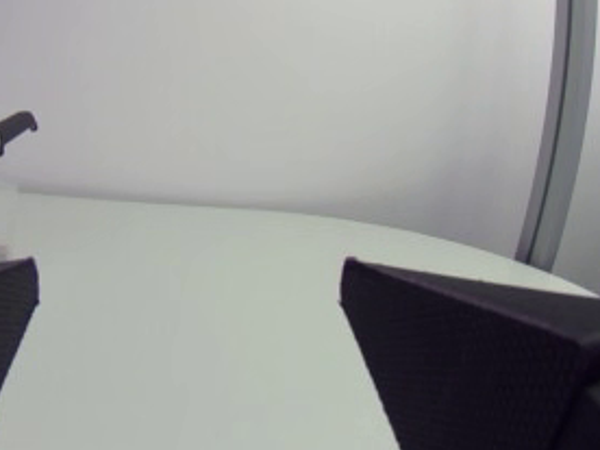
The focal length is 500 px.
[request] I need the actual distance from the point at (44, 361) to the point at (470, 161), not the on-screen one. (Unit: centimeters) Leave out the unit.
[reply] 79.6
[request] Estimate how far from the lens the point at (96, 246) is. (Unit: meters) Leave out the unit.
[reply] 0.587
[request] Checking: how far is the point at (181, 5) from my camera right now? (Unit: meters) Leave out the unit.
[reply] 0.692
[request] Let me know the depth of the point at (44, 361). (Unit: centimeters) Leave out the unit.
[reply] 35.8
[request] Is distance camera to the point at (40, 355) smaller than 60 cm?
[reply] Yep
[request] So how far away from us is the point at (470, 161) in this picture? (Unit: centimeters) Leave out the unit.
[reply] 90.5
